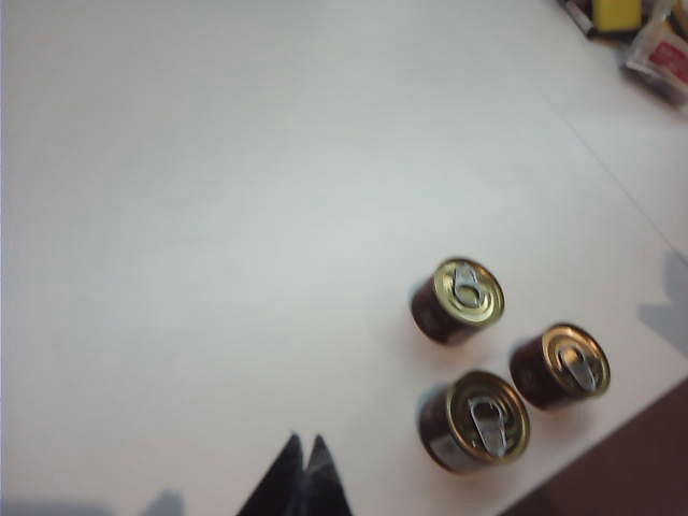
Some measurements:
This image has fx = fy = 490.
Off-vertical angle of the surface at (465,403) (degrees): 86
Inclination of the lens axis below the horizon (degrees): 51
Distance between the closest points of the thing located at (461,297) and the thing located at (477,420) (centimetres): 2.9
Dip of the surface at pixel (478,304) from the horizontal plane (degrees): 3
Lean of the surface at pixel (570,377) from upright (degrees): 88
